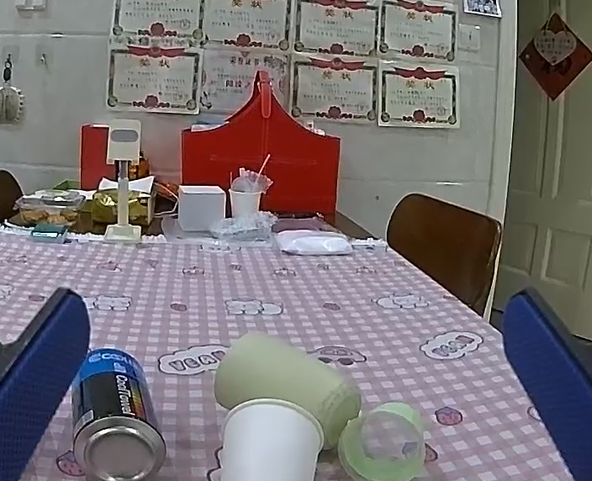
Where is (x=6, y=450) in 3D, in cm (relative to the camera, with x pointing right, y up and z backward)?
(-4.9, -3.9, -7.5)

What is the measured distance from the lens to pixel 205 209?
1.111 meters

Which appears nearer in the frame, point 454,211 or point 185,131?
point 454,211

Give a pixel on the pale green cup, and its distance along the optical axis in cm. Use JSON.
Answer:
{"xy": [284, 388], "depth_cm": 39.4}

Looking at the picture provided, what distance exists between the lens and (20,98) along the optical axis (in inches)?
52.82

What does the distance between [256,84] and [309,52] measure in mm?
202

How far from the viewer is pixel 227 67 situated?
1.432m

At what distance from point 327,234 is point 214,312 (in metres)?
0.424

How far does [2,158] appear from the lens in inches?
54.11

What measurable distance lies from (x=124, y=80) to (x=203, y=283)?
871 millimetres

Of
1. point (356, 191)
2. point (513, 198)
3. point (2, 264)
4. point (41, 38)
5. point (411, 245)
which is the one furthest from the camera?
point (513, 198)

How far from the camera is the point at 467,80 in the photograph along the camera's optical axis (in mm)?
1574

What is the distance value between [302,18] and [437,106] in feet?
1.685

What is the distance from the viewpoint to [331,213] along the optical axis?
54.40 inches

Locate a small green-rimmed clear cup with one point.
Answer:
(385, 442)

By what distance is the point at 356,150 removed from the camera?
156.2cm

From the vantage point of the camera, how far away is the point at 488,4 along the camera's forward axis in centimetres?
152.2

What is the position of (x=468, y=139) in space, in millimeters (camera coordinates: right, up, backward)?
(571, 320, -1624)

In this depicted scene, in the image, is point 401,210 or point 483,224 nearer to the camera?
point 483,224
